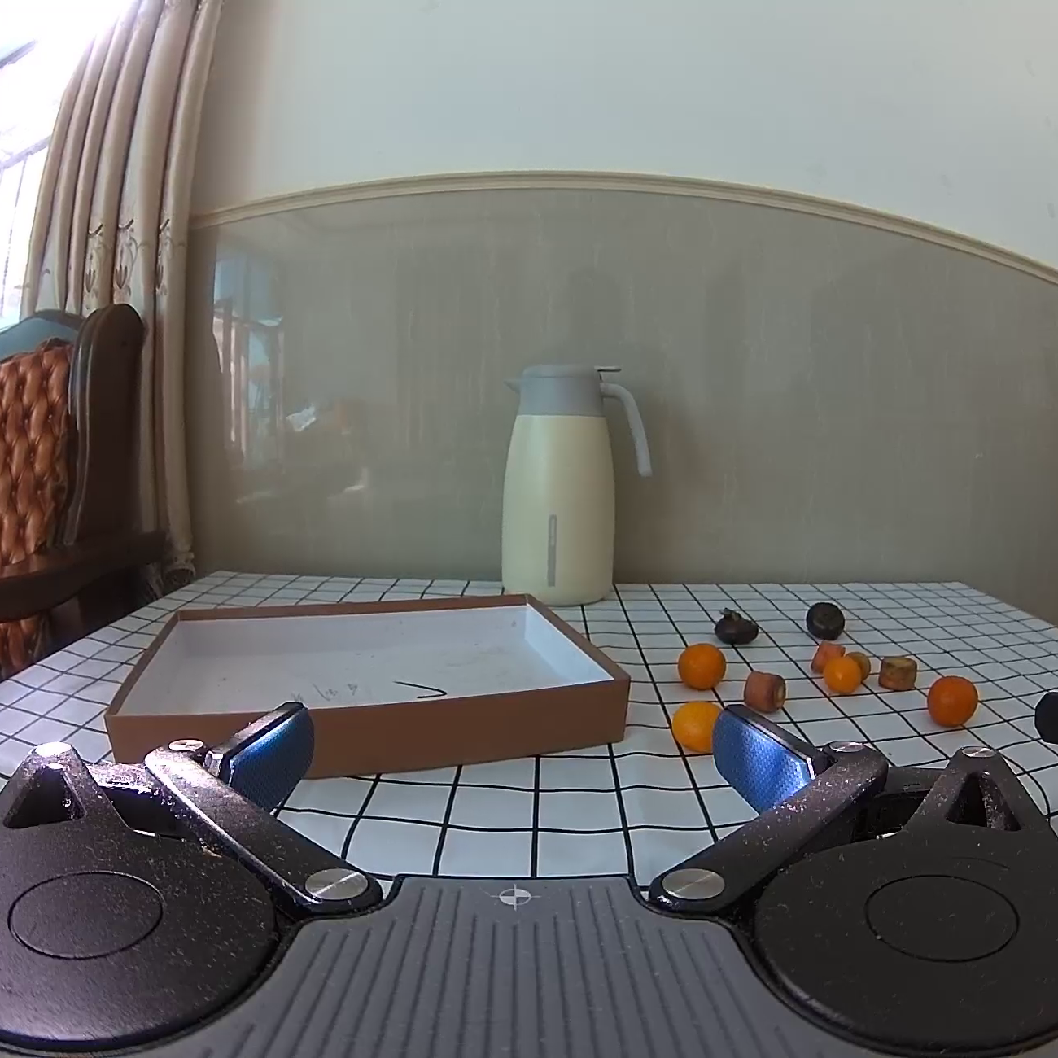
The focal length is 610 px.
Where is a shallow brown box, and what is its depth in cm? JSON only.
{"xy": [373, 659], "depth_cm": 52.2}
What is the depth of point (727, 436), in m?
0.789
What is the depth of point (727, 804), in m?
0.316
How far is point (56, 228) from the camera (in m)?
0.673
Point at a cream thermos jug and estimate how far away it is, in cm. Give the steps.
Position in the image: (558, 490)
Endpoints: (572, 604), (581, 366)
Span in pixels = √((581 − 572)² + (604 − 366)²) = 238 px
Physical span ≈ 27.1 cm
Depth = focal length × physical span ÷ span in pixels = 610 × 27.1 ÷ 238 = 69.5 cm
